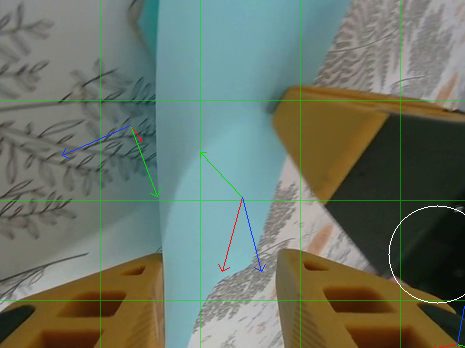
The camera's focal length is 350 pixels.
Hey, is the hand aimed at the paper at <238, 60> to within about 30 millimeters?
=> No.
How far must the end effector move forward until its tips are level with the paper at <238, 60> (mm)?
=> Around 45 millimeters.
